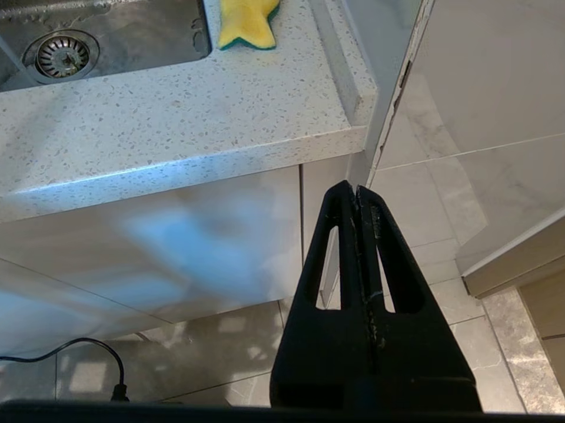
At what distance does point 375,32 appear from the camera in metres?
0.24

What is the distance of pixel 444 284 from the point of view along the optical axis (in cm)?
99.2

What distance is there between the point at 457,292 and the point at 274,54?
35.24 inches

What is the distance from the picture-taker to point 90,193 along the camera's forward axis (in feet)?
1.00

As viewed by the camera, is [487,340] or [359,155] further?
[487,340]

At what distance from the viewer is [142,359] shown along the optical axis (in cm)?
99.0

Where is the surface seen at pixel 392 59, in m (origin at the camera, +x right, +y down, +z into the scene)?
(0.069, -0.095, 0.226)

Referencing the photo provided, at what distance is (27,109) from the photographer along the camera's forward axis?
31.7 cm

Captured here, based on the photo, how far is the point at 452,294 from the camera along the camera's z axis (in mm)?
985

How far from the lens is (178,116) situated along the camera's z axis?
0.31 metres

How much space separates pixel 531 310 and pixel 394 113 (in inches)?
38.61

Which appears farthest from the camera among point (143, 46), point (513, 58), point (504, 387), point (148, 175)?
point (504, 387)

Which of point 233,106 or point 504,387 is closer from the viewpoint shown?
point 233,106

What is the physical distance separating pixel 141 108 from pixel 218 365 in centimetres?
82.4

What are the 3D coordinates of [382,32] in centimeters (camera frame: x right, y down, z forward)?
(6.4, -11.3, 23.1)

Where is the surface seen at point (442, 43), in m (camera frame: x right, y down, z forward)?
(0.092, -0.096, 0.205)

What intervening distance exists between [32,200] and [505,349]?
43.11 inches

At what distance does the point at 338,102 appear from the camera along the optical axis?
0.30 meters

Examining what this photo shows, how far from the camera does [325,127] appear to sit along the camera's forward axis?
11.63 inches

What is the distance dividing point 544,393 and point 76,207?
3.864 feet

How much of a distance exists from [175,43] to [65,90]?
1.105 ft

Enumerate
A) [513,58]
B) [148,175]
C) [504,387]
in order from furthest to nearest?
[504,387] → [148,175] → [513,58]
